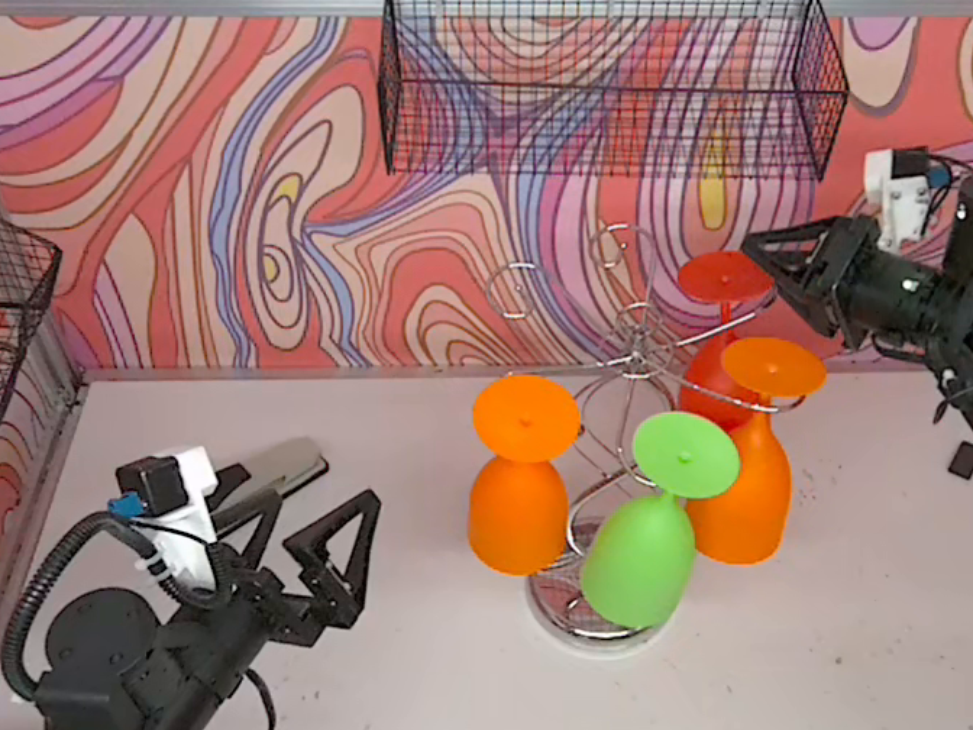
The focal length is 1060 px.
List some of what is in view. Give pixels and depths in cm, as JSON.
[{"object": "chrome wire glass rack", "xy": [607, 278], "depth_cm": 119.9}]
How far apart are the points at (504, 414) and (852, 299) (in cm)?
26.8
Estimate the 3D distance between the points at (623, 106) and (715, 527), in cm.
45.8
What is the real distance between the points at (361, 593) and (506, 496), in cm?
18.7
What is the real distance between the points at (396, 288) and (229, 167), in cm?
22.1
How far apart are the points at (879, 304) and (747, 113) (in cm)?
37.3
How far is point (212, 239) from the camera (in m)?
1.144
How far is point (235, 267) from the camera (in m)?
1.175
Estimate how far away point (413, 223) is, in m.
1.132
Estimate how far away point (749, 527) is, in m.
0.845
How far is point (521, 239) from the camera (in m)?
1.159
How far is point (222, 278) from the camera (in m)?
1.178
